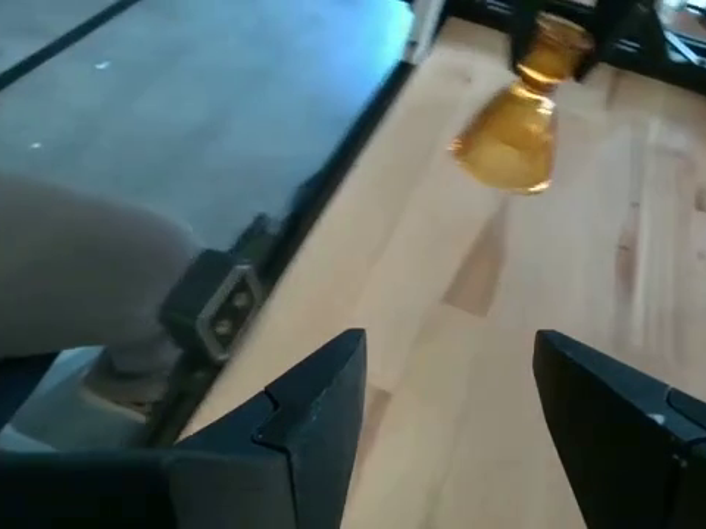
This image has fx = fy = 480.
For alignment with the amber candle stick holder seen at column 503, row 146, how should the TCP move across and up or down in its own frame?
4.3 centimeters to the right, then 2.2 centimeters up
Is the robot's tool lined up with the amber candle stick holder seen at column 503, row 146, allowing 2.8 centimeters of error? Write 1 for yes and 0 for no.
0
